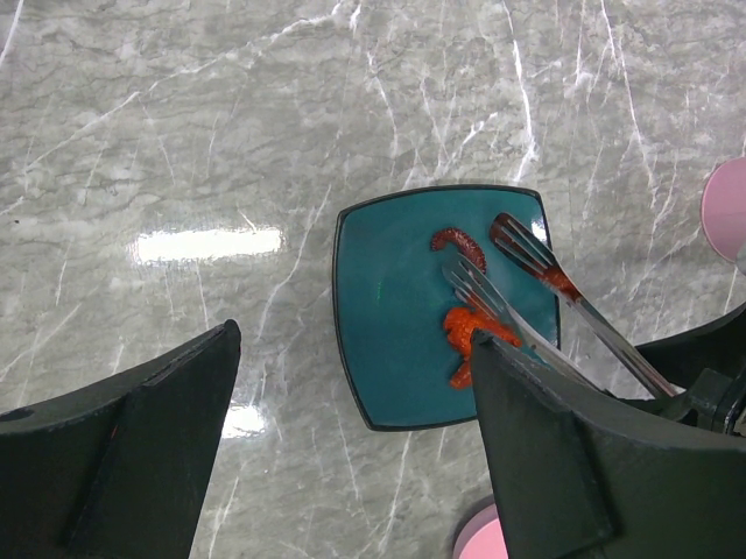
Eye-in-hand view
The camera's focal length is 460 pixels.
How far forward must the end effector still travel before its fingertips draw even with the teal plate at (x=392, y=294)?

That'd be 5.3 inches.

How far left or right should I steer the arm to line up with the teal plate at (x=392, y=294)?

0.8 inches right, approximately.

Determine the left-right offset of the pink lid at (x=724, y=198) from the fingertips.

Just about 12.9 inches right.

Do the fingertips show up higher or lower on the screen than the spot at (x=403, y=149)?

The fingertips are lower in the photo.

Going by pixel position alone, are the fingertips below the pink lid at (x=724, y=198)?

Yes.

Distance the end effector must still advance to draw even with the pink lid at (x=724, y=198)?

9.7 inches ahead.

